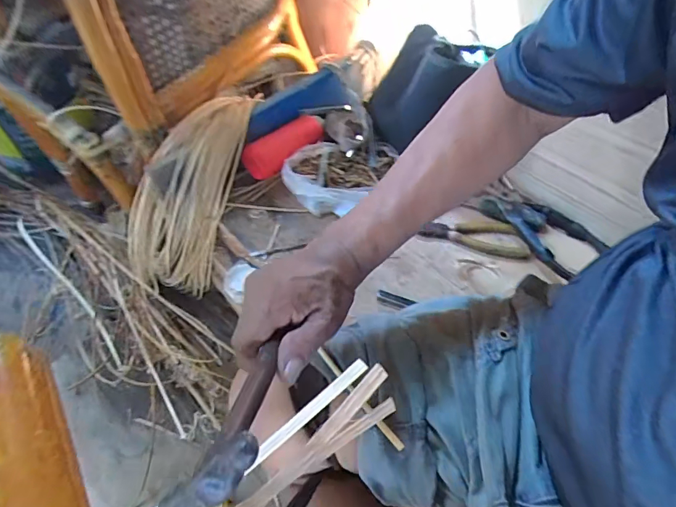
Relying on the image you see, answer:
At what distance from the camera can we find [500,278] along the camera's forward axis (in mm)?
561

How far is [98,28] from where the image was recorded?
48.8 cm

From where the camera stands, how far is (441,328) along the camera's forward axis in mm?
392

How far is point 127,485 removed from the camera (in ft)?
2.246

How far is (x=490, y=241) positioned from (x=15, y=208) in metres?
1.042

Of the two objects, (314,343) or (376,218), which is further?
(376,218)

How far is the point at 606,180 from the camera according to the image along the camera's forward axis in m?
0.560

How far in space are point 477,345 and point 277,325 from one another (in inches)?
7.18

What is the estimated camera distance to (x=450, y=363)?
36.3 centimetres

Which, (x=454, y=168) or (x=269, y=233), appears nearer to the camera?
(x=454, y=168)

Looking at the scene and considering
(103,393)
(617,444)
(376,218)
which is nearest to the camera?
(617,444)

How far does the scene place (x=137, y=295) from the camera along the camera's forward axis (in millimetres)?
807

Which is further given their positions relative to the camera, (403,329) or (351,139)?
(351,139)

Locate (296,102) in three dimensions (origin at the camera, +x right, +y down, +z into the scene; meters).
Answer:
(-0.066, -0.243, 0.673)

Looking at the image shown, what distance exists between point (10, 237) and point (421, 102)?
940 millimetres

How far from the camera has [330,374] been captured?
1.234 ft

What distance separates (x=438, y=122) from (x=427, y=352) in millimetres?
199

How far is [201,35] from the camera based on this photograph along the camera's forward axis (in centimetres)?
62.3

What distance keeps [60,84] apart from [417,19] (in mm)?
877

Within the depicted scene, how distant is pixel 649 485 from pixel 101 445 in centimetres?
79.3

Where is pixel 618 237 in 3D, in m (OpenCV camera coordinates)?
(0.386, -0.023, 0.578)

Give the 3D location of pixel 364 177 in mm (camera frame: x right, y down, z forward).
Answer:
(41, -117, 652)

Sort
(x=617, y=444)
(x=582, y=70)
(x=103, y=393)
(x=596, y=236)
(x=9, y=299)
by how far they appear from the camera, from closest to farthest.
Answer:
(x=617, y=444) < (x=582, y=70) < (x=596, y=236) < (x=103, y=393) < (x=9, y=299)
